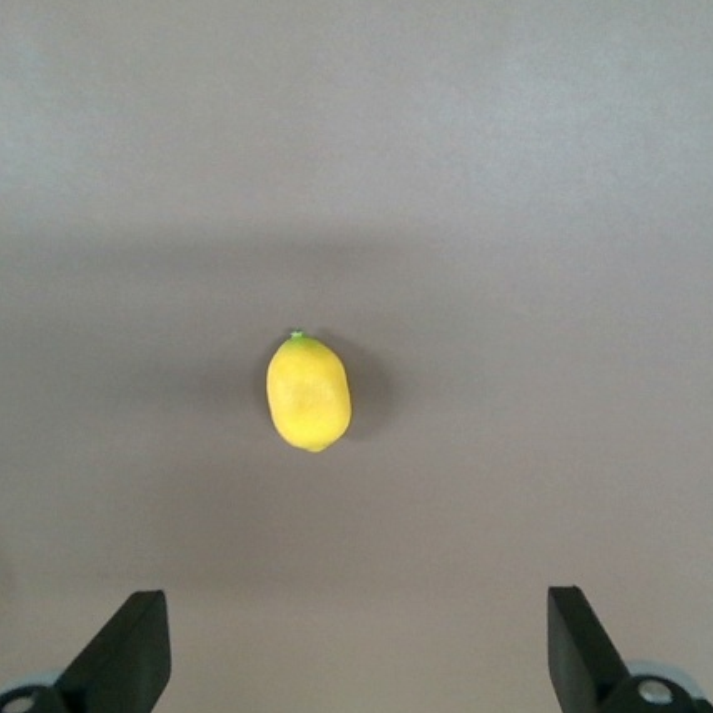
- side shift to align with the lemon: Left 5.4 cm
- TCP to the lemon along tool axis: 30.3 cm
